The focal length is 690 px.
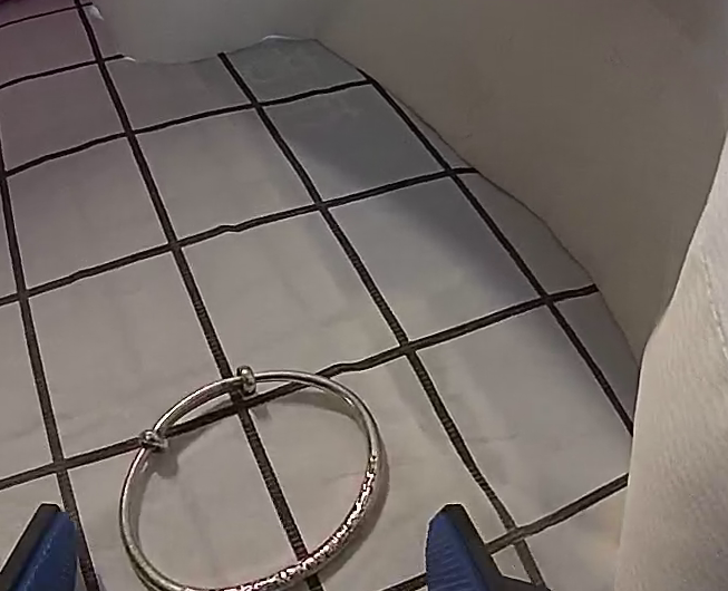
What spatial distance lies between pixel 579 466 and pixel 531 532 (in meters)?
0.019

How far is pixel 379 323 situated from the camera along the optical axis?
0.154m

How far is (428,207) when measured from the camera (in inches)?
7.00

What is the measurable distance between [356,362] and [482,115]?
0.081m

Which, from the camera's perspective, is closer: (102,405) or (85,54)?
(102,405)

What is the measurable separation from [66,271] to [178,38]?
0.092 metres

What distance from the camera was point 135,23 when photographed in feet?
0.672

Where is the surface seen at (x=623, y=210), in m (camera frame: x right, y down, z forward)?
(0.060, -0.020, 0.151)

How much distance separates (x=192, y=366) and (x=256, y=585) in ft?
0.164

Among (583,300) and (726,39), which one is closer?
(726,39)

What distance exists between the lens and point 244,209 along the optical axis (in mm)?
172

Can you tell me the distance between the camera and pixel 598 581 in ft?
0.400

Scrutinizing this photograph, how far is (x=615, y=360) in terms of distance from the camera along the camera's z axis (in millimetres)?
154

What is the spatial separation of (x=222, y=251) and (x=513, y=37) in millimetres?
92

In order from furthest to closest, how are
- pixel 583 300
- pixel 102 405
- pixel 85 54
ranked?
pixel 85 54, pixel 583 300, pixel 102 405

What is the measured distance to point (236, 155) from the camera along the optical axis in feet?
0.604

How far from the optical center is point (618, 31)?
13.9 centimetres

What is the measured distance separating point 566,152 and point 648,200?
27 mm

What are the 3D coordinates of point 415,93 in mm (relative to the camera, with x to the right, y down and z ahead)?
(16, -60, 200)

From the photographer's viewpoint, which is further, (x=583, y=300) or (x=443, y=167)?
(x=443, y=167)

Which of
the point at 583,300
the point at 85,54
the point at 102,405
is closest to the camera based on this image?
the point at 102,405

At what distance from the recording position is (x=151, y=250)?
0.531 ft

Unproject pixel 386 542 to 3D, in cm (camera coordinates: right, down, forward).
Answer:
(0.5, 4.6, 12.4)
